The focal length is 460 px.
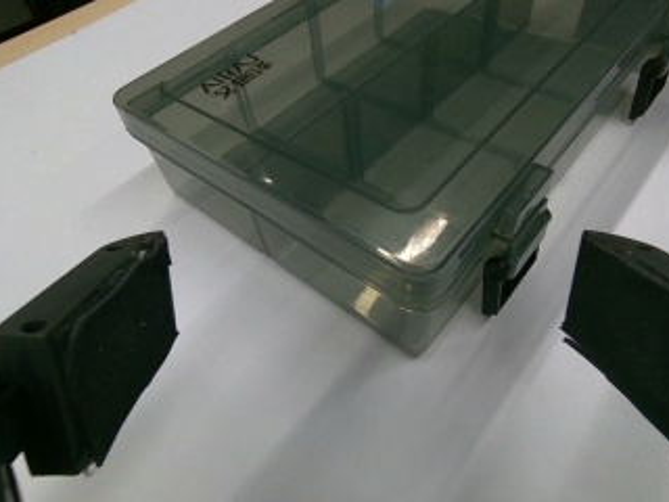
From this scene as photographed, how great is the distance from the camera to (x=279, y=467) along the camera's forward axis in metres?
0.120

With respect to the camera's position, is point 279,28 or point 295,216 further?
point 279,28

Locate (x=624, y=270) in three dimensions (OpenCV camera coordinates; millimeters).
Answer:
(51, 3, 79)

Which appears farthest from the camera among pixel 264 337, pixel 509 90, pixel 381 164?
pixel 509 90

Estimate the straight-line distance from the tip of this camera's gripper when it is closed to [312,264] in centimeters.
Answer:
3.3

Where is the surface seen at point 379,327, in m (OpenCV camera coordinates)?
(0.014, 0.023, 0.136)

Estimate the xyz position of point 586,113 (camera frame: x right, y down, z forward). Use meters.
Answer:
(0.078, -0.042, 0.139)

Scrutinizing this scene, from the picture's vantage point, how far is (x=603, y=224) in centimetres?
15.7

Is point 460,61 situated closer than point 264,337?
No

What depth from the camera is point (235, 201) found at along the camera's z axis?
0.147 meters

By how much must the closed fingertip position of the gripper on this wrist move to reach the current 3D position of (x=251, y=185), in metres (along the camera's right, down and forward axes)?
(-0.034, -0.020, 0.014)

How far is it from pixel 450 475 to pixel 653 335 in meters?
0.063

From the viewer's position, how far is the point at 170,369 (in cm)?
14.2

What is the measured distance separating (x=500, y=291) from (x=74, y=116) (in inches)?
9.25

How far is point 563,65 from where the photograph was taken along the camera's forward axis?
0.138 metres

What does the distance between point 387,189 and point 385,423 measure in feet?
0.296

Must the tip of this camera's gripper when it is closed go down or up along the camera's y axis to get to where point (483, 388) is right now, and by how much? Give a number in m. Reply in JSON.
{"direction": "down", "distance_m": 0.036}

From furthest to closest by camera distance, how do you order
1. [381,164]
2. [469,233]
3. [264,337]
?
1. [381,164]
2. [264,337]
3. [469,233]

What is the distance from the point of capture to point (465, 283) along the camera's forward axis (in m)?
0.125

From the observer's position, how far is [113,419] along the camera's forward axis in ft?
0.245

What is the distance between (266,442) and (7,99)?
26.2cm

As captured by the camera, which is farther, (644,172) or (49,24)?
(49,24)

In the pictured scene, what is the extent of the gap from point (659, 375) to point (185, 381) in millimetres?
120

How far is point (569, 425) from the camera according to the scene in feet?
0.387

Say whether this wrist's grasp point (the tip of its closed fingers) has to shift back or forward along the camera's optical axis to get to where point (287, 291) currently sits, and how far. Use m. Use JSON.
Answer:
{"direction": "forward", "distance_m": 0.044}

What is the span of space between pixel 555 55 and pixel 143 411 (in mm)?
239

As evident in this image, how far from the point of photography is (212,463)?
4.83 inches
